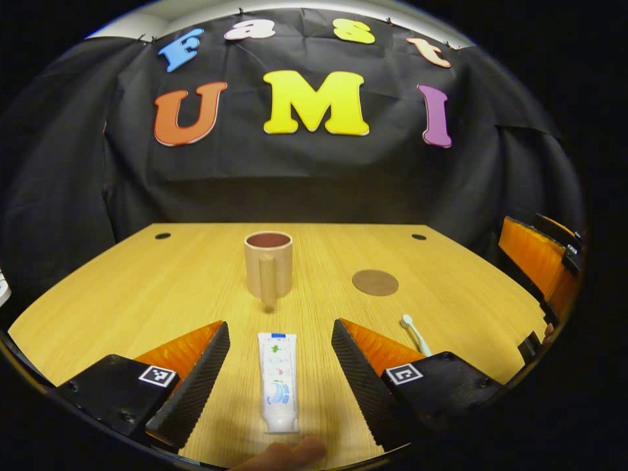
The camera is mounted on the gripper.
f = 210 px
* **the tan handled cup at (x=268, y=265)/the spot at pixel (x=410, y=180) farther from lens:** the spot at pixel (x=410, y=180)
